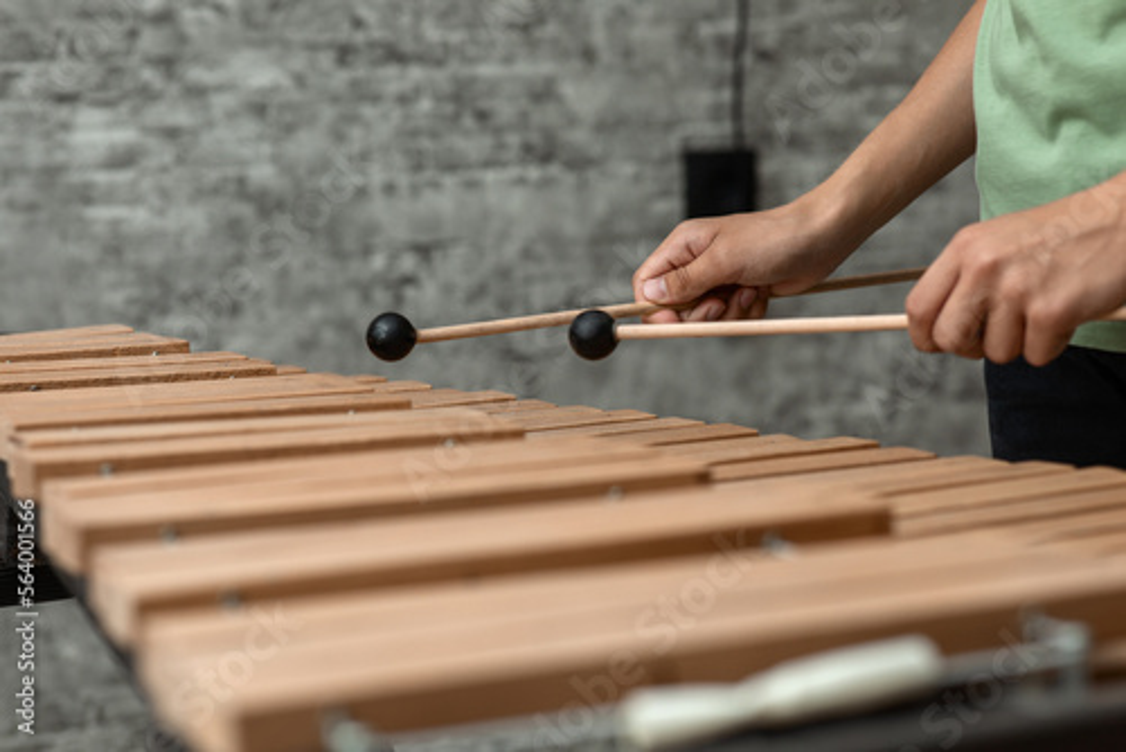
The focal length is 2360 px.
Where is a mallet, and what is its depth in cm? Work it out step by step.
Location: (404, 332)
Endpoints: (368, 341), (922, 273)
Size in the image = √((922 − 368)² + (341 − 273)²) = 558 px
Physical size ≈ 33.0 cm
Distance from the camera = focal length × physical size ÷ size in the image = 2360 × 33.0 ÷ 558 = 139.6 cm
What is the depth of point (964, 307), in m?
1.127
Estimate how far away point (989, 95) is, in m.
1.340
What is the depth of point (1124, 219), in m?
1.128
